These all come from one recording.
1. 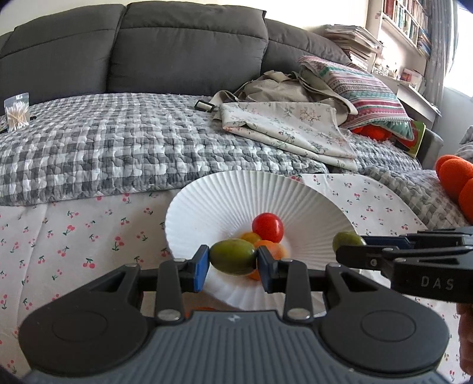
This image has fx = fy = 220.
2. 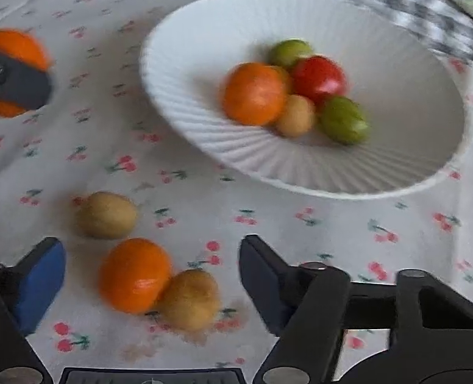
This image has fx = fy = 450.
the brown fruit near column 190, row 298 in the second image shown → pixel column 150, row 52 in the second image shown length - 0.156 m
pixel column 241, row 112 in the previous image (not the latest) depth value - 0.488 m
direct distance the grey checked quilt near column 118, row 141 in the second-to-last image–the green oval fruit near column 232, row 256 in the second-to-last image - 0.261 m
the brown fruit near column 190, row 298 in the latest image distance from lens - 0.189 m
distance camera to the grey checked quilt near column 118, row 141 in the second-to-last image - 0.292 m
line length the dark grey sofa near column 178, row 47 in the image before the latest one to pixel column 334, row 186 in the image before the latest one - 0.681 m
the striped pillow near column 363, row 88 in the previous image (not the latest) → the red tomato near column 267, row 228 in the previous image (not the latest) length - 0.623 m
